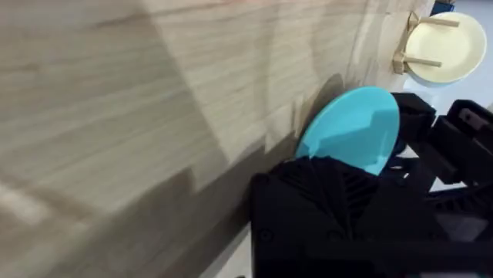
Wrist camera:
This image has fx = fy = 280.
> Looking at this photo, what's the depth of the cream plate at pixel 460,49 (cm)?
About 46.1 centimeters
